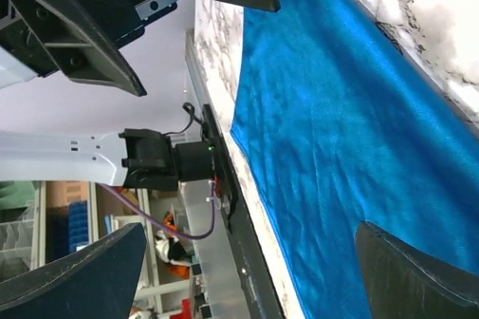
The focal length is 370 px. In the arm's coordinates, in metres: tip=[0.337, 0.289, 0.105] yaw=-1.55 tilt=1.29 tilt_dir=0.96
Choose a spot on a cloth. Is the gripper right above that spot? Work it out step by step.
Cloth: pixel (347, 138)
Spot straight below the gripper: (425, 202)
Gap right in the picture ≈ -0.070 m
Gap up in the picture ≈ 0.021 m
Picture right, in the arm's axes = (cos(yaw), sin(yaw)) = (cos(-1.55), sin(-1.55)) = (0.021, -1.000)
Picture up, in the arm's axes = (-sin(yaw), cos(yaw)) = (1.000, 0.021)
Move = gap right × picture right + gap up × picture up = -0.070 × (0.021, -1.000) + 0.021 × (1.000, 0.021) = (0.020, 0.070) m
Target = tip + move = (0.337, 0.289) + (0.020, 0.070) = (0.357, 0.359) m
Length of the move = √(0.020² + 0.070²) = 0.073 m
Lined up (within 0.02 m)? 0.073 ≥ 0.02, so no
